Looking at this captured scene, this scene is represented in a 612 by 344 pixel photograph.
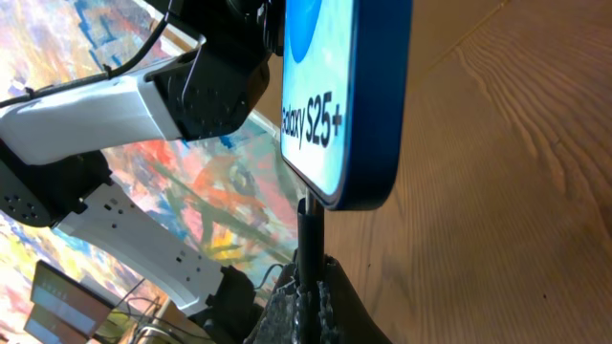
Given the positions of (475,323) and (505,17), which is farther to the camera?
(505,17)

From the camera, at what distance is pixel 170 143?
3.407ft

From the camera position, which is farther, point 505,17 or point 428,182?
point 505,17

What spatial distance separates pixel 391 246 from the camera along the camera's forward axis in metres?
0.445

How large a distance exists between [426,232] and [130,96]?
365mm

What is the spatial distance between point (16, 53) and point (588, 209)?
52.83 inches

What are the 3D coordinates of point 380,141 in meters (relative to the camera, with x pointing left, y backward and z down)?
(-0.010, -0.039, -0.004)

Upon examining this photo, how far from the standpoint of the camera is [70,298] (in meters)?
1.478

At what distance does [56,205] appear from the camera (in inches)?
12.26

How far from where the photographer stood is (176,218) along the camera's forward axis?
1.255 metres

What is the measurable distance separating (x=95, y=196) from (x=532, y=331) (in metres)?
0.439

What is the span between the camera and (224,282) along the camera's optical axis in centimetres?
42.4

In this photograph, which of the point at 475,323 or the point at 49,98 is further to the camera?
the point at 475,323

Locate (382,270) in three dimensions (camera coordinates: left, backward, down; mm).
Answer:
(-110, -426, 139)

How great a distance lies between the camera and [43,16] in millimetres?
847

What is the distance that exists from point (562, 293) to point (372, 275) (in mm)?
229

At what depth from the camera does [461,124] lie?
0.491m
